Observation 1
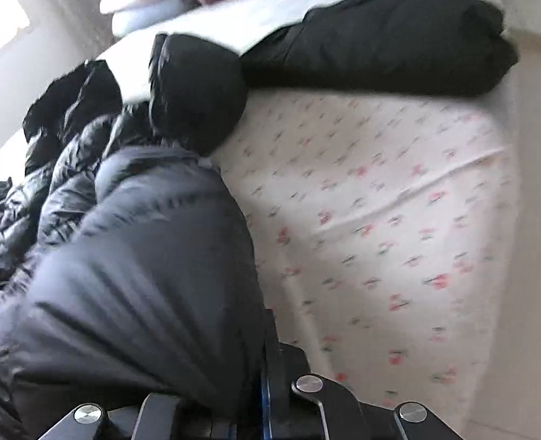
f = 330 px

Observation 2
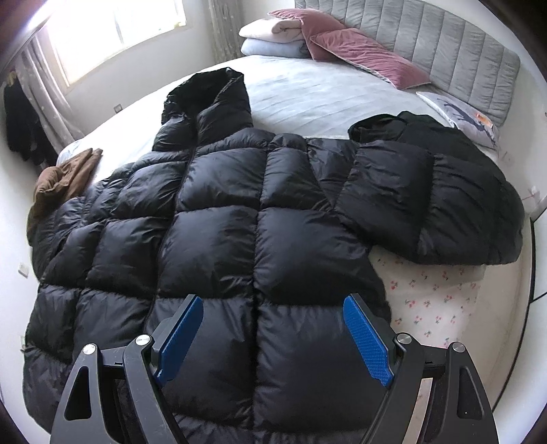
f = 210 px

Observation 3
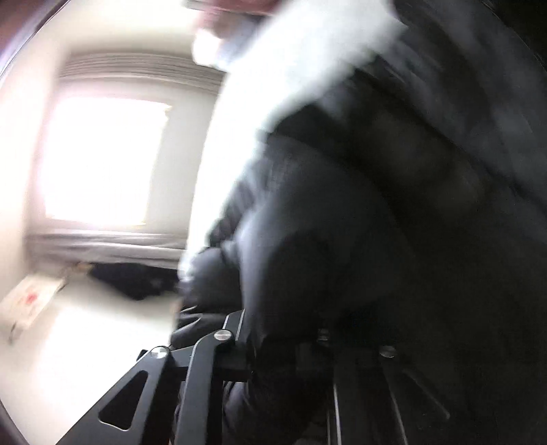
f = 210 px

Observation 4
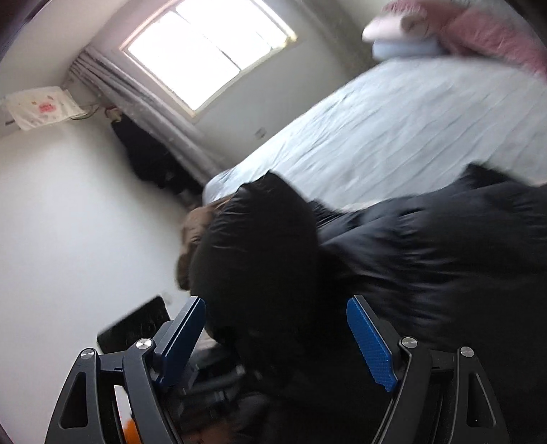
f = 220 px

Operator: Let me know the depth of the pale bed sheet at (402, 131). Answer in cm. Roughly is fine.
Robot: Close to 52 centimetres.
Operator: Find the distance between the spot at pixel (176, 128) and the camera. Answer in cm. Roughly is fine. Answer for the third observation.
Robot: 193 centimetres or so.
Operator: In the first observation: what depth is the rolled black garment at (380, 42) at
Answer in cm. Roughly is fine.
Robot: Estimated at 40 centimetres.
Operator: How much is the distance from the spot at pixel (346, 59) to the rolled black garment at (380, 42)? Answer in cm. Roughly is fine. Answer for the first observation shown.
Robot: roughly 6 centimetres
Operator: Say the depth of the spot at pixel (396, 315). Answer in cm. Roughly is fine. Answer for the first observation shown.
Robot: It's about 25 centimetres away.
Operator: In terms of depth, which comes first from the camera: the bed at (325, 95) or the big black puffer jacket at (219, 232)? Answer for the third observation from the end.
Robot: The big black puffer jacket is nearer the lens.
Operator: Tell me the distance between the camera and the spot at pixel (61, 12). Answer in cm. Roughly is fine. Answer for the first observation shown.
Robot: The spot at pixel (61, 12) sits about 192 centimetres away.
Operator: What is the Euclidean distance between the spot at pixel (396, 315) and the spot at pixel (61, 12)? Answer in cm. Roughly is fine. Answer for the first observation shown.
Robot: About 303 centimetres, straight-line.
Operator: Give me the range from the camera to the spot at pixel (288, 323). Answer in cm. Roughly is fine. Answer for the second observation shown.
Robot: It's about 19 centimetres away.
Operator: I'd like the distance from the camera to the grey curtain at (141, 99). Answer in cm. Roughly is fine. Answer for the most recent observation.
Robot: It's 149 centimetres away.
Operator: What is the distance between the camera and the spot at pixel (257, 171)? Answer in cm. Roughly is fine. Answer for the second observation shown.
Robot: Estimated at 32 centimetres.
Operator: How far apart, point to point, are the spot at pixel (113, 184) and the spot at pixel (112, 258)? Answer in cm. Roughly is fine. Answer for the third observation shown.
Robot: approx 88 centimetres
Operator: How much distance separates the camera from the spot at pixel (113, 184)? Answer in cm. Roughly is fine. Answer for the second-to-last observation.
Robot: The spot at pixel (113, 184) sits about 183 centimetres away.
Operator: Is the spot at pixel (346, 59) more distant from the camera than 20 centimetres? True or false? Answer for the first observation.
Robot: True.
